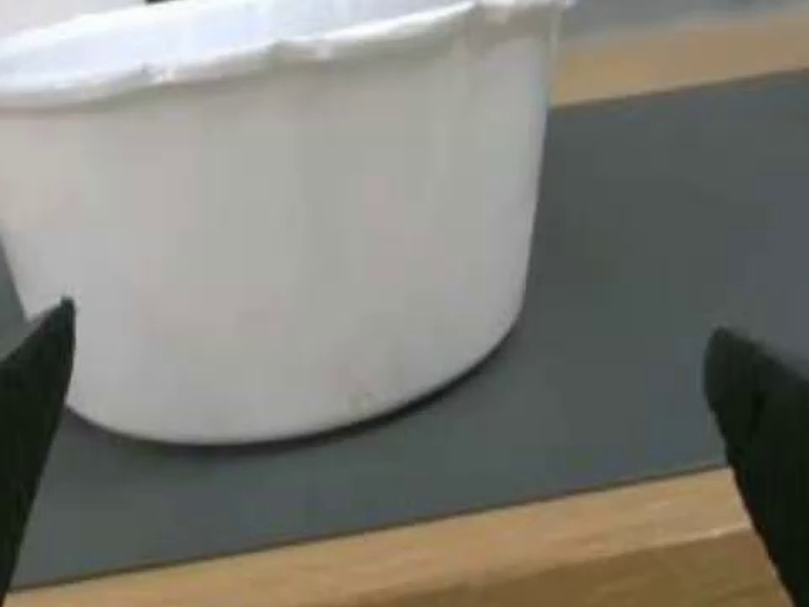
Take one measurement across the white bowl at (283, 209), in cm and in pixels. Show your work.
Actual span ~ 17.4 cm
Endpoints: (9, 259), (540, 163)
Apparent span = sqrt((540 - 9)**2 + (259 - 163)**2) = 540 px
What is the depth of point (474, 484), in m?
0.23
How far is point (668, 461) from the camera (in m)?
0.23
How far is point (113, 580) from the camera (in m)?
0.22
